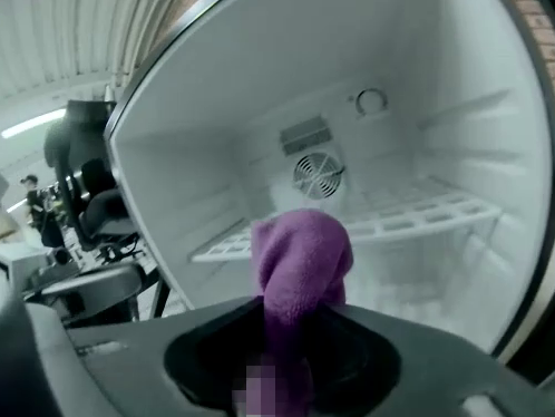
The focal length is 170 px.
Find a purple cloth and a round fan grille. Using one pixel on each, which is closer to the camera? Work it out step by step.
Purple cloth: at (302, 258), depth ≈ 8.8 cm
Round fan grille: at (318, 171), depth ≈ 27.1 cm
Compare the depths: 8.8 < 27.1
Closer to the camera: purple cloth
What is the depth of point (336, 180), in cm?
26.3
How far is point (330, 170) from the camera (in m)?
0.263
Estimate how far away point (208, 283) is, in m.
0.244
